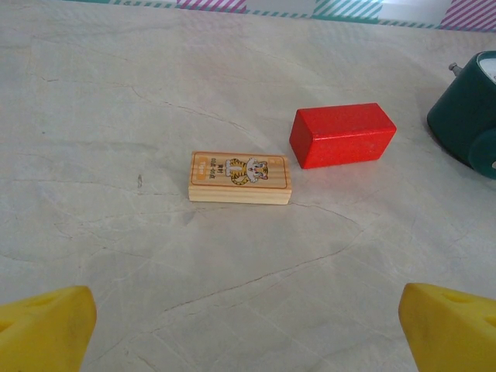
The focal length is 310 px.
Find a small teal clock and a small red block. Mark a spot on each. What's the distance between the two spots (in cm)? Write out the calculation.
Small teal clock: pixel (469, 116), depth ≈ 20.3 cm
Small red block: pixel (342, 135), depth ≈ 18.9 cm
Gap across the image ≈ 9.2 cm
Depth gap = 20.3 - 18.9 = 1.4 cm
Distance = √(gap across the image² + depth gap²) = √(9.2² + 1.4²) = 9.3 cm
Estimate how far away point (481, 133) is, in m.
0.195
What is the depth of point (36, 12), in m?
0.322
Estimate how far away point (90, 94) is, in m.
0.241
